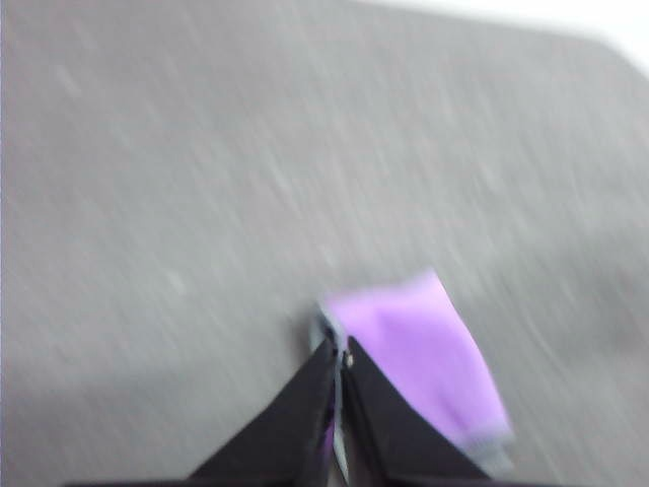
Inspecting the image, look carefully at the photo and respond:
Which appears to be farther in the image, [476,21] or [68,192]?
[476,21]

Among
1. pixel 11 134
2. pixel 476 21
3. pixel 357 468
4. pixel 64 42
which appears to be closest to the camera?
pixel 357 468

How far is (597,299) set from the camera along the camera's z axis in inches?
18.49

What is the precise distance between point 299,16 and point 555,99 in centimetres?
42.1

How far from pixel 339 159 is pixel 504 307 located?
0.226 metres

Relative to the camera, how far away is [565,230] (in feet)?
1.747

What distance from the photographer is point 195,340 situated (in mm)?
319

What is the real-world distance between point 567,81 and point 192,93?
2.000 ft

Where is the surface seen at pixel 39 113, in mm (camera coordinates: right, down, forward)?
(-268, -117, 416)

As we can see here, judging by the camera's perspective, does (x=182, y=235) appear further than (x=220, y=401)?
Yes

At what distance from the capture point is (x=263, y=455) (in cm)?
7.3

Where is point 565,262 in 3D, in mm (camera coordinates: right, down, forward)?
(243, 21, 495)

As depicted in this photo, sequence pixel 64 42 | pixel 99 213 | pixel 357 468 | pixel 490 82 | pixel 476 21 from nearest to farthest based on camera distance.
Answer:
pixel 357 468, pixel 99 213, pixel 64 42, pixel 490 82, pixel 476 21

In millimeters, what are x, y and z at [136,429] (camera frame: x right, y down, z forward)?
(-119, 110, 273)

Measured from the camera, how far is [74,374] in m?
0.283

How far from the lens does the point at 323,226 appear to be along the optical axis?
0.426 m

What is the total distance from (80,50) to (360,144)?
12.41 inches

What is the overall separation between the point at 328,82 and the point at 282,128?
131 millimetres

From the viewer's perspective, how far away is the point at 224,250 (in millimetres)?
376

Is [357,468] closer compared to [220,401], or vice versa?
[357,468]

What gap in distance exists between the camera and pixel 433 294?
1.311ft

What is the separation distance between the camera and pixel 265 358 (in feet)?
1.066

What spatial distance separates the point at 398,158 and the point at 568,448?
327 millimetres
